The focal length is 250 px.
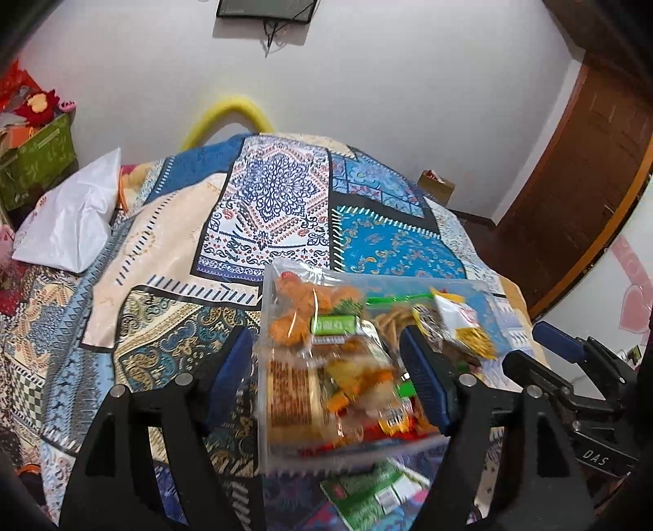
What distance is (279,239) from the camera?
33.1cm

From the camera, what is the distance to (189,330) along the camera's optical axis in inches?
9.04

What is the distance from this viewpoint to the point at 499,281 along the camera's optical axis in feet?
1.332

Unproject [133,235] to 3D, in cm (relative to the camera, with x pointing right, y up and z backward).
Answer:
(-27.6, 4.1, -27.9)

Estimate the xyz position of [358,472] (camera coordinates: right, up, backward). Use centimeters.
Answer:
(2.7, -18.3, -16.3)

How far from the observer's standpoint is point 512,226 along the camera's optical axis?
1668 millimetres

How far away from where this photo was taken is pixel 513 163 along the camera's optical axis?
1.447m

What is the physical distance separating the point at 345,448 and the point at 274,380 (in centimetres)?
8.6

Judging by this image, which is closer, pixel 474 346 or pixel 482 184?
pixel 474 346

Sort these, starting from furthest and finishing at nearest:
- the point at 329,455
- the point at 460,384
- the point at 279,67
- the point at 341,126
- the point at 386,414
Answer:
1. the point at 341,126
2. the point at 279,67
3. the point at 386,414
4. the point at 329,455
5. the point at 460,384

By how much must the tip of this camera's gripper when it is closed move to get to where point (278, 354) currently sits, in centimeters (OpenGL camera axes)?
(-3.3, -2.7, -3.2)

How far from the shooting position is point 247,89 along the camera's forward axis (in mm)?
902

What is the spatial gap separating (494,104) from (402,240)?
59.34 inches

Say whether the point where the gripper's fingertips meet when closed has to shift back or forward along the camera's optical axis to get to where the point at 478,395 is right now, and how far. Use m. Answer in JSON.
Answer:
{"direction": "back", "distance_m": 0.068}

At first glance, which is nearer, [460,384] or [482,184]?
[460,384]

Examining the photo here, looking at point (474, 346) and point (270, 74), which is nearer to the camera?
point (474, 346)

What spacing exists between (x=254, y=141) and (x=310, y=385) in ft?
1.420

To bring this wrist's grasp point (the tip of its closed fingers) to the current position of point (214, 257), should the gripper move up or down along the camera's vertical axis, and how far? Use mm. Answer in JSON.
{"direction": "up", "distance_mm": 43}

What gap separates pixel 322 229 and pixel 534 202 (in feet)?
6.583

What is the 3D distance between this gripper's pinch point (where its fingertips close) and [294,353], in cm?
4.5

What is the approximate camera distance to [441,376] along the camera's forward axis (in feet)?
0.247

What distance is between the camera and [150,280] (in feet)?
0.737

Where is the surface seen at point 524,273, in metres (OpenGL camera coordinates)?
(1.557, -0.079, -1.528)

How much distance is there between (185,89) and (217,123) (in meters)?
0.251

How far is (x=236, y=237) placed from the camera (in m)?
0.299

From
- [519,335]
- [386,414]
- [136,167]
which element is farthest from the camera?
[136,167]

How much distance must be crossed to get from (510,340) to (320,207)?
362 millimetres
